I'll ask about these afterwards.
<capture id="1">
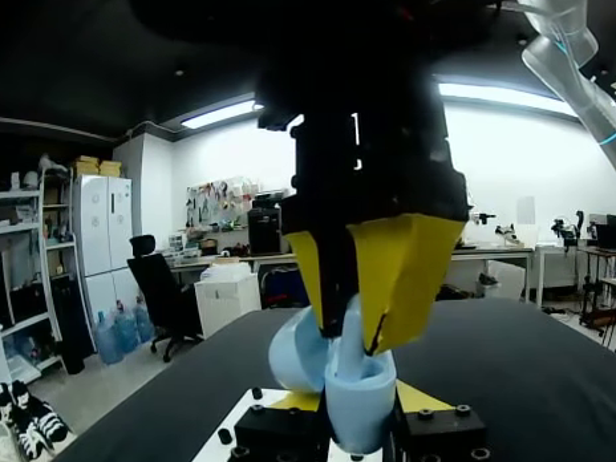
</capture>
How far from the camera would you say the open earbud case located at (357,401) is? Around 8 cm.
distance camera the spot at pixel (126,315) Around 238 cm.
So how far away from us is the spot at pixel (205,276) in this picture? Around 225 cm.
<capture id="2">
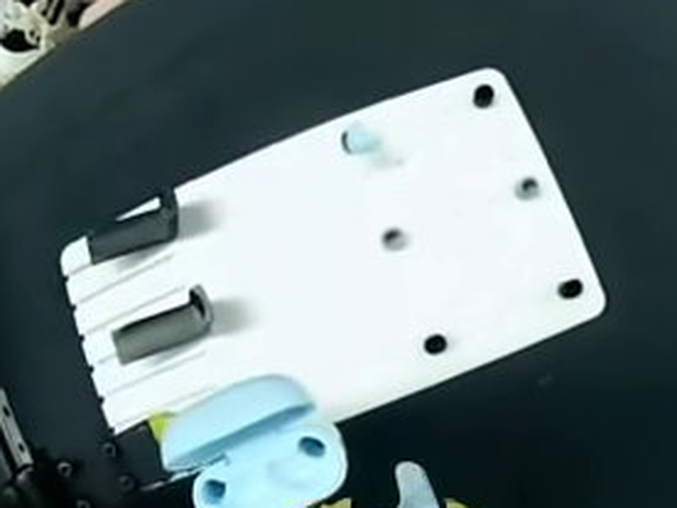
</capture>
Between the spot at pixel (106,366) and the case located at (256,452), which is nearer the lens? The case located at (256,452).
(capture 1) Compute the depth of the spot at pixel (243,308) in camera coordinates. Around 217 cm.
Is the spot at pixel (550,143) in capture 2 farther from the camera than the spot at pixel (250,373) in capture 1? No.
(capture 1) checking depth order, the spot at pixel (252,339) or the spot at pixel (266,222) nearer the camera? The spot at pixel (252,339).
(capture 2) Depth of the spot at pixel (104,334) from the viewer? Around 29 cm.
